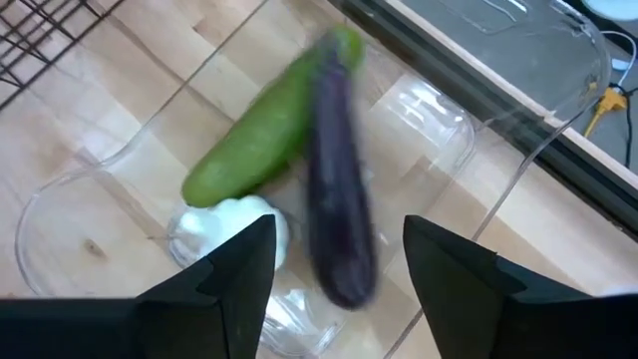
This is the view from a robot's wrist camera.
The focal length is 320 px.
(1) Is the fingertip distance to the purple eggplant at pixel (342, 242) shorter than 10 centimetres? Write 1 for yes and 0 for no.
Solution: 1
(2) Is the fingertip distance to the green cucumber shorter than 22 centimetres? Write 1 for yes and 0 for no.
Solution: 1
